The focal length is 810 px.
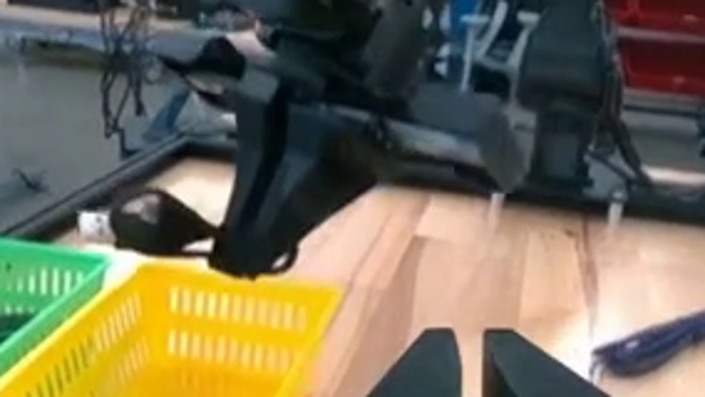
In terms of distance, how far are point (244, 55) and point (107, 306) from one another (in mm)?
144

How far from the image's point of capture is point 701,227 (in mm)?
756

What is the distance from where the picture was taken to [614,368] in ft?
1.603

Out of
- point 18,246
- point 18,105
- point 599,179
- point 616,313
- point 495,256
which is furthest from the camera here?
point 18,105

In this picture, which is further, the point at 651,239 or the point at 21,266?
the point at 651,239

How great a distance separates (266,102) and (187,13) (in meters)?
2.094

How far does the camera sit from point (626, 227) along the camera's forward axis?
0.744 meters

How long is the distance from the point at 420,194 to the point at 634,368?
339mm

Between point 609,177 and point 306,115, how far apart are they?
1.754ft

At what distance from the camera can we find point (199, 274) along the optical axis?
434 millimetres

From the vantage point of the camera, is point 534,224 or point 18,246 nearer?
point 18,246

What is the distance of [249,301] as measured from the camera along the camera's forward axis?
1.417 ft

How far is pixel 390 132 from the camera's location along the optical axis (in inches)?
13.61

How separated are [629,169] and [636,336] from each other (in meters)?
0.317

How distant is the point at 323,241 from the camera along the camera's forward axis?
66.6 centimetres

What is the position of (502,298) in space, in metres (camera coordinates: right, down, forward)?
(0.111, 0.074, 0.582)

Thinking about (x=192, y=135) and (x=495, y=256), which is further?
(x=192, y=135)

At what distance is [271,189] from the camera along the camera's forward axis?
345mm

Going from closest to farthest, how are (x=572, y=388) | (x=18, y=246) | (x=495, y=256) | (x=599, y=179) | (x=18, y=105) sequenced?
(x=572, y=388) → (x=18, y=246) → (x=495, y=256) → (x=599, y=179) → (x=18, y=105)

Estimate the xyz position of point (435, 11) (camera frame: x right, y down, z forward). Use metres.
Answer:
(0.036, -0.079, 0.340)

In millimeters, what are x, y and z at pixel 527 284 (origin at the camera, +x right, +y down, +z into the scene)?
(135, 66, 609)

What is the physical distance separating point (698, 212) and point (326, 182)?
54.1 centimetres

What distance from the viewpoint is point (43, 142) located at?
366.7cm
